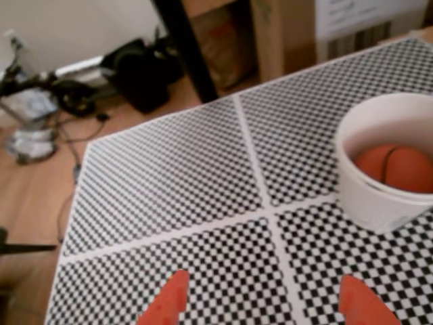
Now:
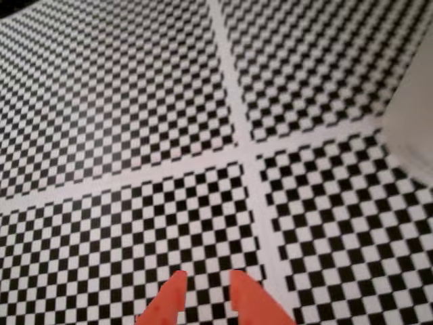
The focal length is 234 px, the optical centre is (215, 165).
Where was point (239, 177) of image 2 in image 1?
[265, 225]
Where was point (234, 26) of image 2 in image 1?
[257, 143]
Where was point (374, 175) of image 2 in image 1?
[336, 224]
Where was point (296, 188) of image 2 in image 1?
[296, 231]
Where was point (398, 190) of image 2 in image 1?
[349, 231]
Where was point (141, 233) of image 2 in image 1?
[215, 256]
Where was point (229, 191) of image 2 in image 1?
[261, 233]
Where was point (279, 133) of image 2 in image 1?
[286, 201]
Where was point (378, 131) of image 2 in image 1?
[337, 201]
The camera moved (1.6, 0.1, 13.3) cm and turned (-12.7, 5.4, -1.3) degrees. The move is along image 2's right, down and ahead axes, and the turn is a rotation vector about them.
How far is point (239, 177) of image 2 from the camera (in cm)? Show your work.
Same point in image 1: (265, 225)
Lens distortion: small
Without the rotation = (265, 225) rotated by (12.7, -5.4, 1.3) degrees = (240, 172)
Parallax in y = 172 - 177 = -5 px, too small to triangulate
Depth by eye: about 13.3 cm
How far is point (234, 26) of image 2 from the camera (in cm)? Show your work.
Same point in image 1: (257, 143)
Lens distortion: small
Without the rotation = (257, 143) rotated by (12.7, -5.4, 1.3) degrees = (237, 90)
Parallax in y = 90 - 26 = 64 px
Pixels from centre = 90 - 165 = -75 px
Depth = (focal length * move down - pixels from centre * move ahead) / parallax = (234 * 0.1 - (-75) * 13.3) / 64 = (23.4 - (-997.5)) / 64 = 1020.9 / 64 = 16.0 cm
